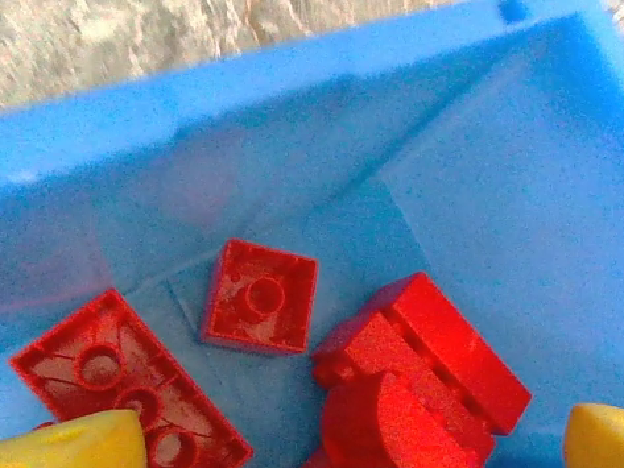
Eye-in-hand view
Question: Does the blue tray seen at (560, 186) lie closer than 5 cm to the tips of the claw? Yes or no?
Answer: no

